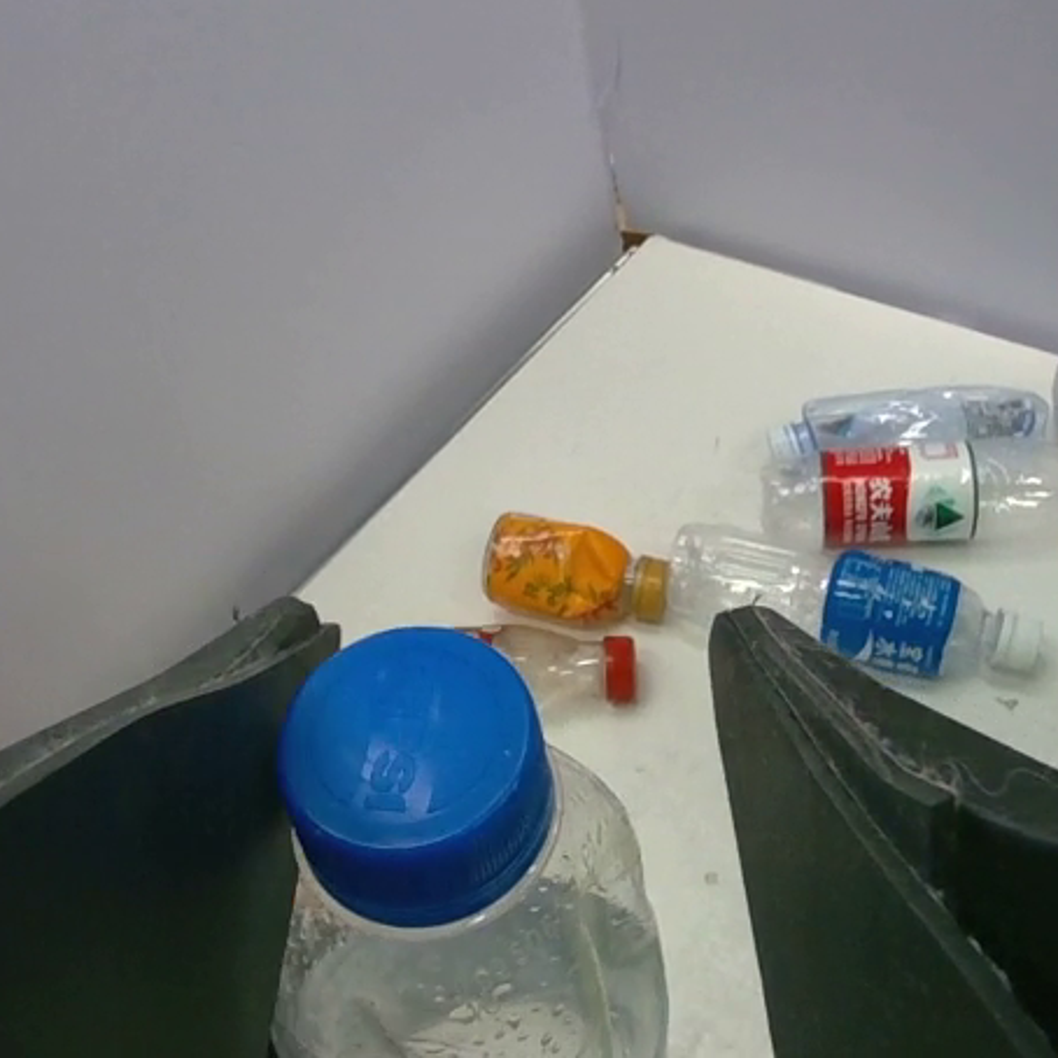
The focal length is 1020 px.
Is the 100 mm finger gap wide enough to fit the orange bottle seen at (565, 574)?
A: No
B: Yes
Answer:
B
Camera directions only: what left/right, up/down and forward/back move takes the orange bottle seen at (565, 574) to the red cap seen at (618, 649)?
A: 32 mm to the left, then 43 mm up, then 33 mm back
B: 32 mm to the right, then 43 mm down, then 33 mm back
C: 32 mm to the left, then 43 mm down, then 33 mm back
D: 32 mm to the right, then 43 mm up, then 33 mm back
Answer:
B
